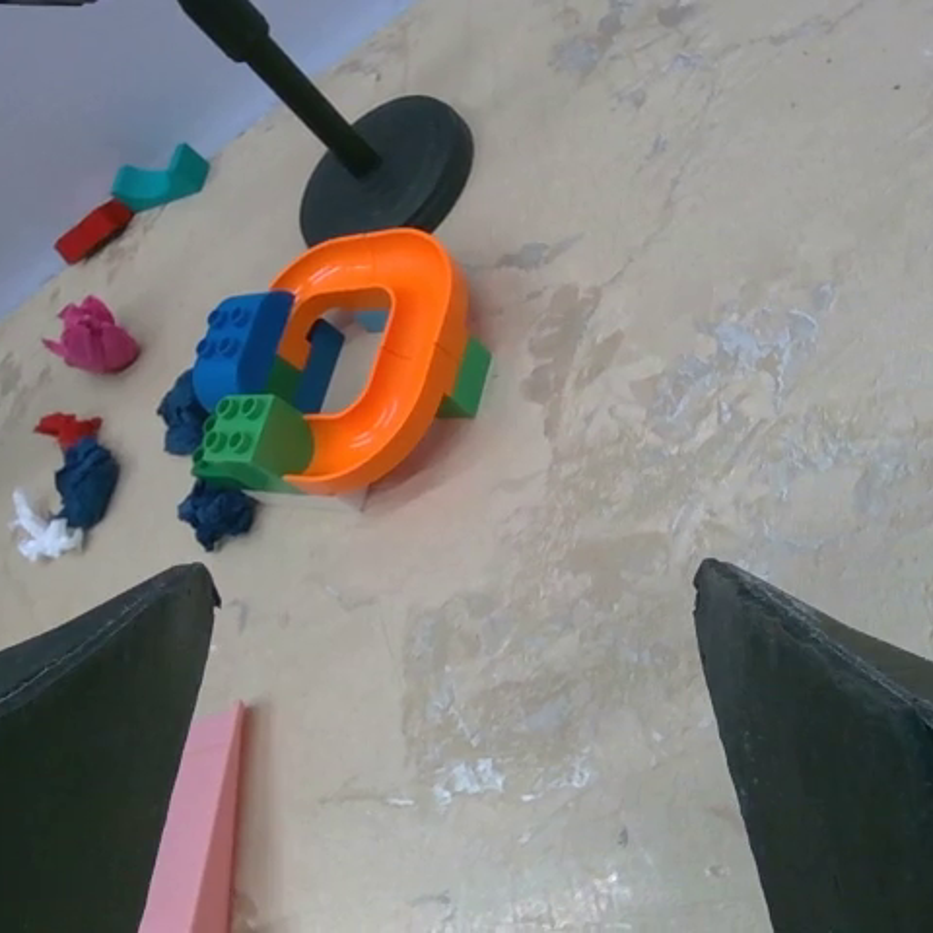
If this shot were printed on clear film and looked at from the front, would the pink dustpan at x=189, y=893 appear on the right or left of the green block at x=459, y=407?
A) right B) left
B

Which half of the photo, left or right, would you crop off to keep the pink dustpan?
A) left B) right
B

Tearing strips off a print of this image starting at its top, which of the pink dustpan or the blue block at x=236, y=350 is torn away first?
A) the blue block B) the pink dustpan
A

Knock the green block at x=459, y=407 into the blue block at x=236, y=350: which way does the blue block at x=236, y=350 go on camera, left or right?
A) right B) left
B

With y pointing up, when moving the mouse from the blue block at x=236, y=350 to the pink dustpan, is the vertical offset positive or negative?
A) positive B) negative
B

